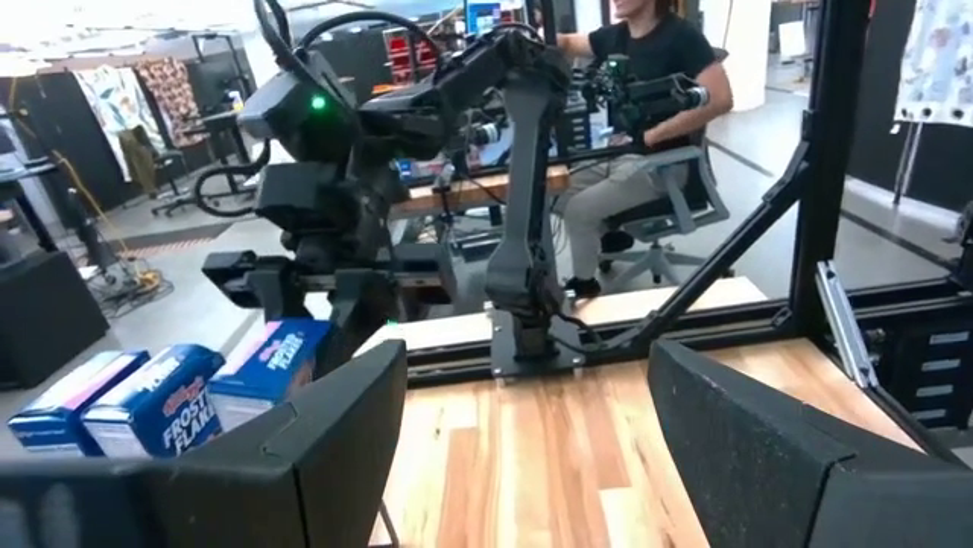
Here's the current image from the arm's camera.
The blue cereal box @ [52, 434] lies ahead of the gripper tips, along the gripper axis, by 149mm.
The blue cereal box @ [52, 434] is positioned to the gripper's left.
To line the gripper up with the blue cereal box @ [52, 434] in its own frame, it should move 277mm to the left and 135mm down.
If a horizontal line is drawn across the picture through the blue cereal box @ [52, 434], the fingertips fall above it.
